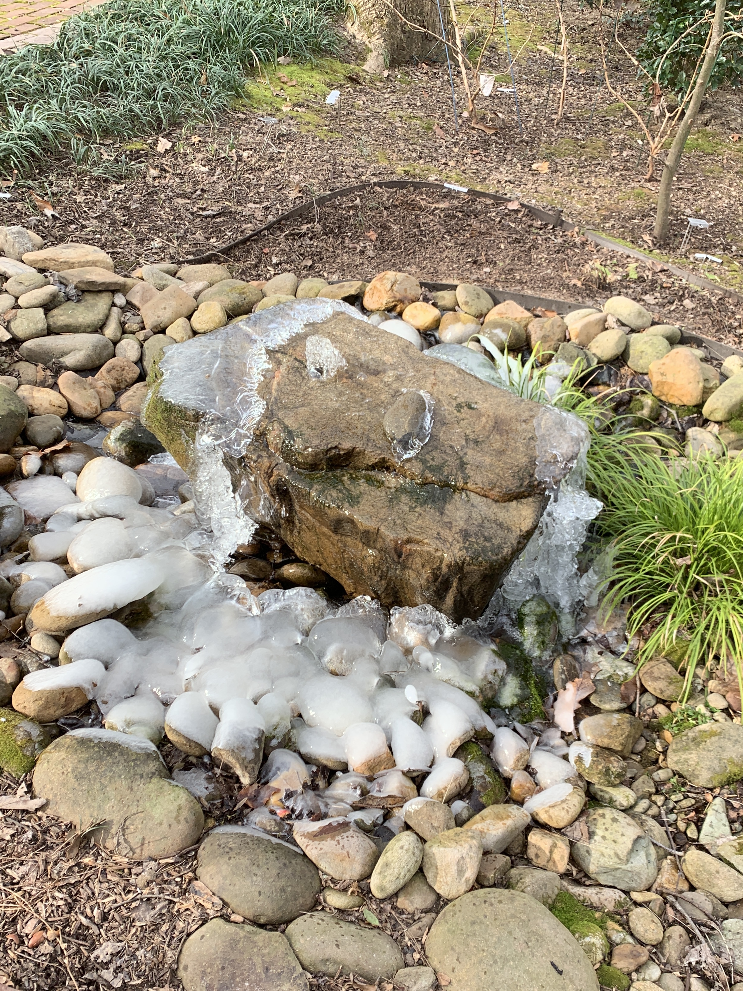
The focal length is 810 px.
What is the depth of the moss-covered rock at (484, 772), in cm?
237.1
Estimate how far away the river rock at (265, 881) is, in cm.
193.4
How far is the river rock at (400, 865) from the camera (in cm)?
200.0
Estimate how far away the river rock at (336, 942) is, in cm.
184.3
